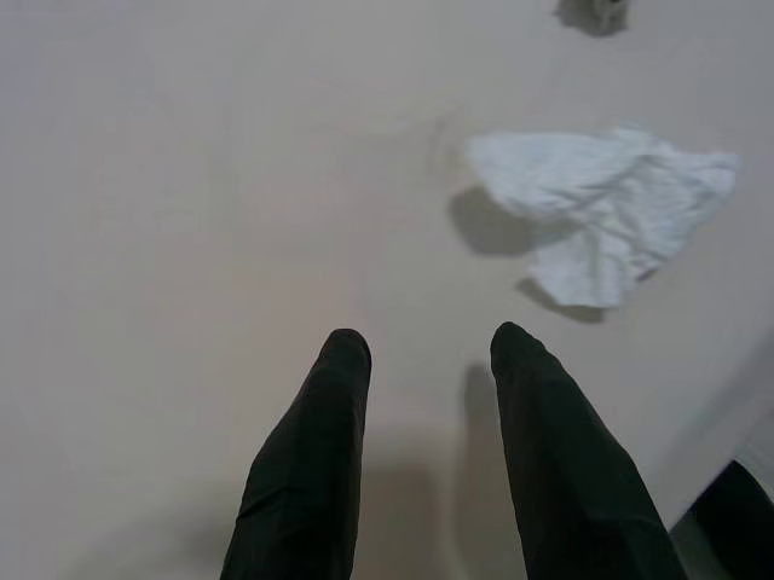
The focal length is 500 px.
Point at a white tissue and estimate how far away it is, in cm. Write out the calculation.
Location: (613, 204)
Opposite edges: (602, 137), (608, 306)
Apparent size = √((608 - 602)² + (306 - 137)²) = 169 px
Actual size ≈ 4.5 cm
Depth = focal length · actual size / apparent size = 500 · 4.5 / 169 = 13.3 cm
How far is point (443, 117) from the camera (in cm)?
15.5
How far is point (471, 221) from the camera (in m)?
0.147
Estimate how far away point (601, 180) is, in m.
0.125
